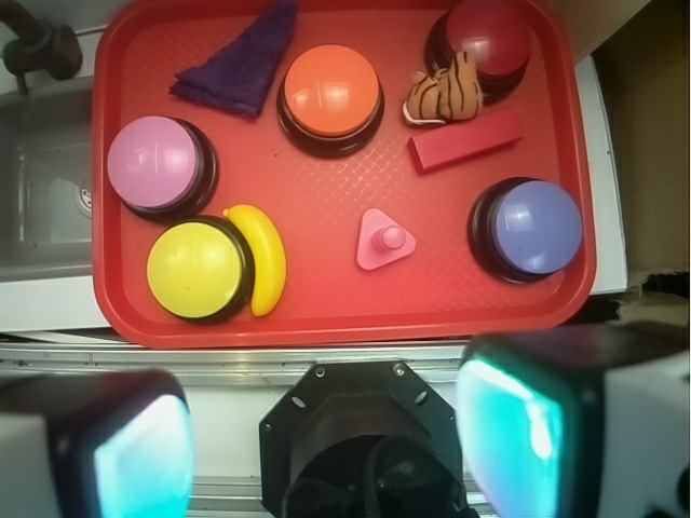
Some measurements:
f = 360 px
Q: Sliding the pink button at <157, 163> straight sideways out of the frame, which way is the longer trip, right or left?
a) left
b) right
A: b
Q: Suppose the image were accidentally flipped horizontally. Would the small bright pink toy bolt at <383, 239> then show up to the right or left of the pink button at <157, 163>?
a) left
b) right
A: a
